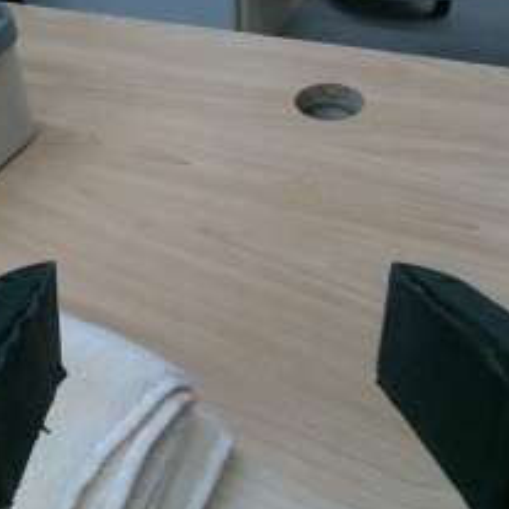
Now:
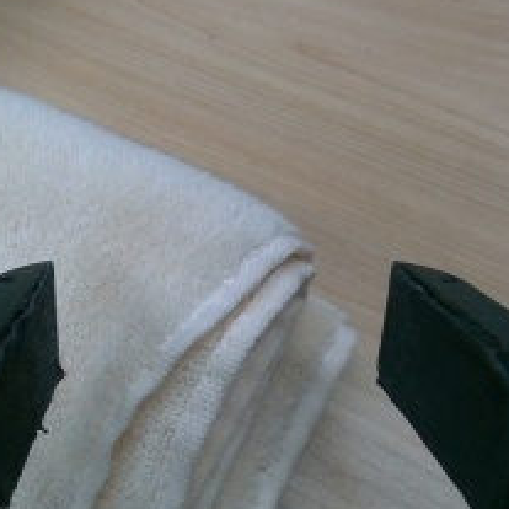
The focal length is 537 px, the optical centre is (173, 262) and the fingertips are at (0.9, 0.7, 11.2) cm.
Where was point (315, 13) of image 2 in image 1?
[215, 204]
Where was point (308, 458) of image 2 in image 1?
out of view
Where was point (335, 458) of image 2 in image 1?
out of view
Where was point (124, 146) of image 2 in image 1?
[72, 324]
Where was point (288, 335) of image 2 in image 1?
[182, 441]
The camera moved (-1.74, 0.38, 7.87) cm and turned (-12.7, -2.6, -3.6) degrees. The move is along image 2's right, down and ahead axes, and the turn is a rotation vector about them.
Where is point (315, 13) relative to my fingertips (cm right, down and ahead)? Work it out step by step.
Match in image 1: (215, 204)
Lens distortion: small
Without the rotation = (215, 204) rotated by (12.7, 2.6, 3.6) degrees = (250, 82)
Disparity in y = 82 - 13 = 69 px
Pixels from centre = 82 - 262 = -180 px
Depth = (focal length * move down - pixels from centre * move ahead) / disparity = (537 * 0.38 - (-180) * 7.87) / 69 = (204.06 - (-1416.6)) / 69 = 1620.66 / 69 = 23.5 cm
Right of the camera = (x - centre x) * depth / focal length = (315 - 173) * 23.5 / 537 = 6.2 cm
Down from the camera = (y - centre y) * depth / focal length = (13 - 262) * 23.5 / 537 = -10.9 cm
From the fingertips = (right, down, depth) - fingertips = (6.2, -10.9, 23.5) - (0.9, 0.7, 11.2) = (5.3, -11.6, 12.3) cm
Between the fingers? no
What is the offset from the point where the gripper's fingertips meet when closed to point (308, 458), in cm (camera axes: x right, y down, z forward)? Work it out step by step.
Match in image 1: out of view, so can't triangulate
Estimated depth ~ 14.2 cm
Right of the camera = (x - centre x) * depth / focal length = (308 - 173) * 14.2 / 537 = 3.6 cm
Down from the camera = (y - centre y) * depth / focal length = (458 - 262) * 14.2 / 537 = 5.2 cm
From the fingertips = (right, down, depth) - fingertips = (3.6, 5.2, 14.2) - (0.9, 0.7, 11.2) = (2.7, 4.5, 3.0) cm
Between the fingers? no
